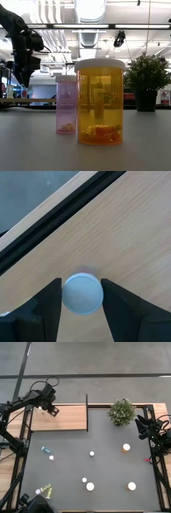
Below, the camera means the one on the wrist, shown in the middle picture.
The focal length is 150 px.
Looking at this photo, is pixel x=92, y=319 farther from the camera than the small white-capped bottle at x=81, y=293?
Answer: yes
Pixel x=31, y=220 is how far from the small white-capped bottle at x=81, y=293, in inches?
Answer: around 5.9 inches
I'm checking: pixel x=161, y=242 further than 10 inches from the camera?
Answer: no
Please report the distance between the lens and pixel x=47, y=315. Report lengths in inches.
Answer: around 2.4 inches
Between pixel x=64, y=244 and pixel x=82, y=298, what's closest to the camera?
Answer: pixel x=82, y=298
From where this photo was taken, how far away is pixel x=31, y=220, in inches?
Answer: around 8.1 inches
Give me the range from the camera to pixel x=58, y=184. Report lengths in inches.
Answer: around 45.2 inches
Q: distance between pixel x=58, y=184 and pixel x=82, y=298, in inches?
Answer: around 47.7 inches
